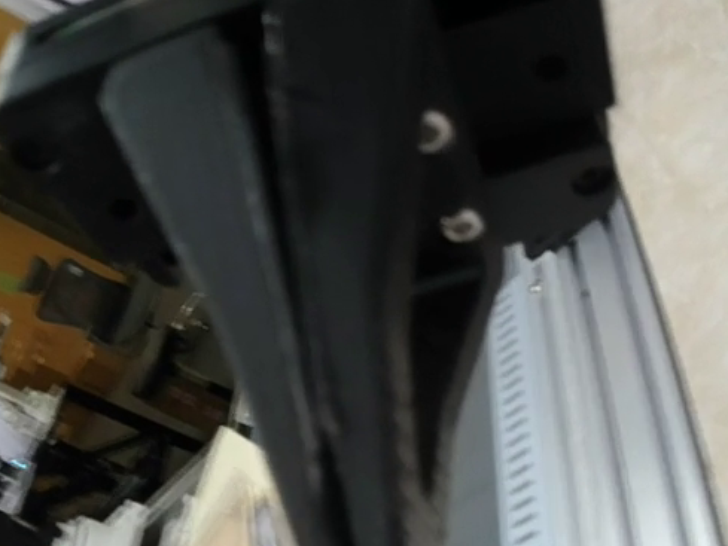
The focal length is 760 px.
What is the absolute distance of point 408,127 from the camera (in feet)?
0.285

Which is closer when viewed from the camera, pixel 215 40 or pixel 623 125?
pixel 215 40

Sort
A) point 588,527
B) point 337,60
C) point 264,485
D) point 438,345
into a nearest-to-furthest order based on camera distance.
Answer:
point 337,60 → point 438,345 → point 588,527 → point 264,485

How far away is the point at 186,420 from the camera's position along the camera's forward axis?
355.9 cm

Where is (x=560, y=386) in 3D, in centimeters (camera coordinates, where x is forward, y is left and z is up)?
(43.8, -11.6, -6.7)

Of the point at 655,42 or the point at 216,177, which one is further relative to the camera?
the point at 655,42

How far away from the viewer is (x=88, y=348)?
5323 mm

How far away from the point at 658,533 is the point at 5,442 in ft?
11.964

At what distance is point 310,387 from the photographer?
0.261 feet

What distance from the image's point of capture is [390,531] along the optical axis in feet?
0.245

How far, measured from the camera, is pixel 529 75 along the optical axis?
0.121 m

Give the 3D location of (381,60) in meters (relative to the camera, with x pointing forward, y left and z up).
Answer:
(0.088, -0.002, 0.025)

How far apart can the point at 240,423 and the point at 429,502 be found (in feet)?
2.606

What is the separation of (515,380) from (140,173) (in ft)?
1.354

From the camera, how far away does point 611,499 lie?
0.364m

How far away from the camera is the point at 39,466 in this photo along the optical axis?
3189 mm

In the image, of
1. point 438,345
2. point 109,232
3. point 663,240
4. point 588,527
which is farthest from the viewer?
point 663,240

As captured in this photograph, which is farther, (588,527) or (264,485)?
(264,485)

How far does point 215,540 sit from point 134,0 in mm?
677

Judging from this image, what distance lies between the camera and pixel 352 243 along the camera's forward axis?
0.082 meters

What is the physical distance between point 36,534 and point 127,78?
0.974 m

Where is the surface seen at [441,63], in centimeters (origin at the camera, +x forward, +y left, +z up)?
(10.0, -1.0, 2.8)

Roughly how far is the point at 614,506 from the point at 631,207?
0.629 feet
